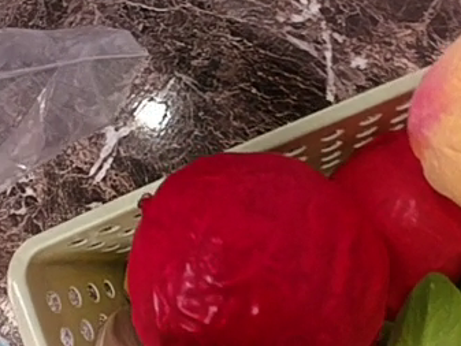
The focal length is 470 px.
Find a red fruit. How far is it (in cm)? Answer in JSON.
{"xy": [257, 263], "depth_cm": 10.3}
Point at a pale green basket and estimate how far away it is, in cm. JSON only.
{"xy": [66, 272], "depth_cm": 17.2}
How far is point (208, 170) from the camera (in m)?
0.120
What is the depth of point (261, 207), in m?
0.109
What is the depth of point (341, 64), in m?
0.244
